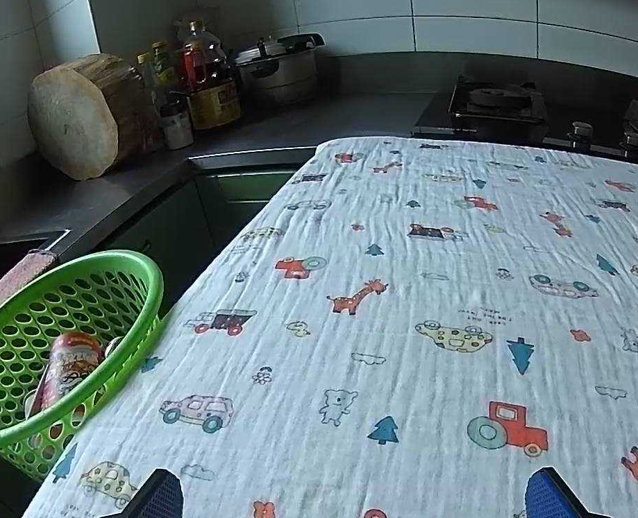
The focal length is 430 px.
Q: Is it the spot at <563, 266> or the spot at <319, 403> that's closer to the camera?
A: The spot at <319, 403>
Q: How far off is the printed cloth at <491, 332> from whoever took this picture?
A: 27 cm
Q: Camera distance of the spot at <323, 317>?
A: 31 cm
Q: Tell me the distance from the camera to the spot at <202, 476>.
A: 21 cm
